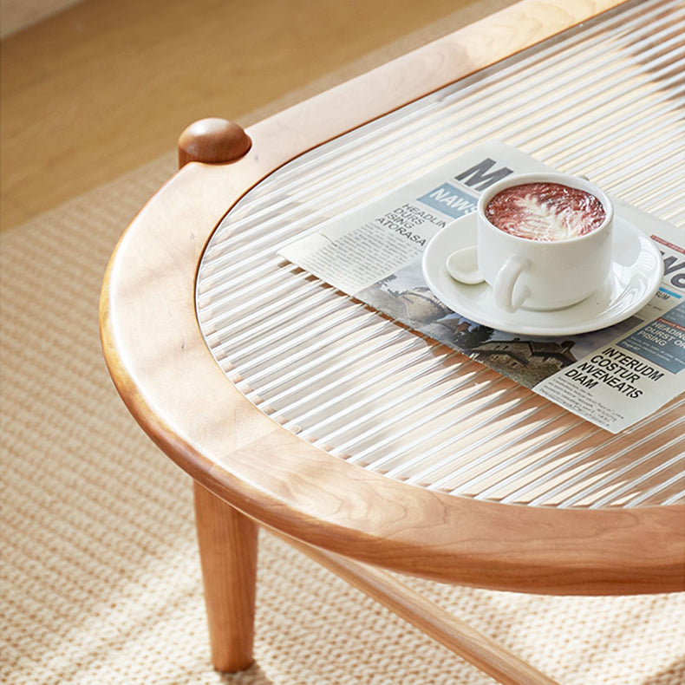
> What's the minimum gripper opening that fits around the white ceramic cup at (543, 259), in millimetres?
85 mm
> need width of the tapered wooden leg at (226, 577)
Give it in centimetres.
4 cm
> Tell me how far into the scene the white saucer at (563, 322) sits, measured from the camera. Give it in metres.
1.13 m
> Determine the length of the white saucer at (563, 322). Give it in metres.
0.15 m
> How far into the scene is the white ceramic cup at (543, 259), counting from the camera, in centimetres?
111 cm
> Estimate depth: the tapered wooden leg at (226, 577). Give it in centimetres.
137 cm
